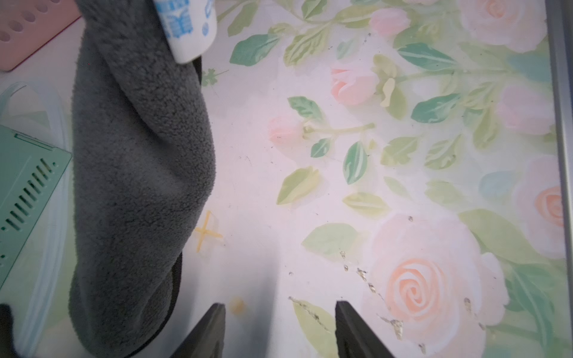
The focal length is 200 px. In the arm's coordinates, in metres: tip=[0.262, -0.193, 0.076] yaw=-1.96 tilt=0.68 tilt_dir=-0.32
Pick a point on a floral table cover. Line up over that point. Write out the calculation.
Floral table cover: pixel (254, 186)
Going straight down, the gripper lands at: (286, 273)
Gap right in the picture ≈ -0.028 m
Gap up in the picture ≈ 0.068 m
Picture right, in the arm's axes = (cos(yaw), sin(yaw)) = (cos(-1.96), sin(-1.96)) = (-0.379, -0.925)
Picture up, in the arm's axes = (-sin(yaw), cos(yaw)) = (0.925, -0.379)
Move = gap right × picture right + gap up × picture up = -0.028 × (-0.379, -0.925) + 0.068 × (0.925, -0.379) = (0.074, 0.000) m
New position = tip + move = (0.262, -0.193) + (0.074, 0.000) = (0.336, -0.193) m
Length of the move = √(0.074² + 0.000²) = 0.074 m
Already lined up (within 0.02 m)? 0.074 ≥ 0.02, so no
